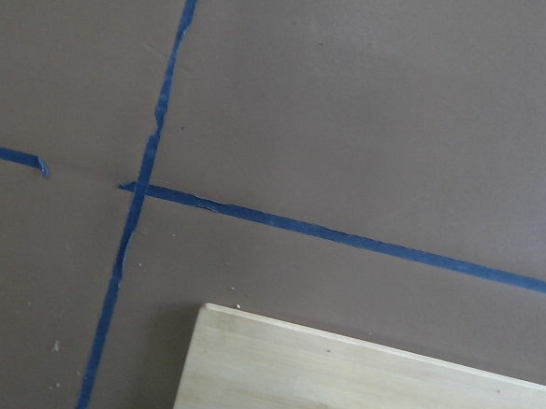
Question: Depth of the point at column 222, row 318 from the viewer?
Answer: 13.9 in

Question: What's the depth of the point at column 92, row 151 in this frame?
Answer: 14.6 in

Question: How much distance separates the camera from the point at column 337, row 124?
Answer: 14.5 in

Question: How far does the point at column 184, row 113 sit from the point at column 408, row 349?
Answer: 10.9 in

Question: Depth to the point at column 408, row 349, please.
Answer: 14.4 in

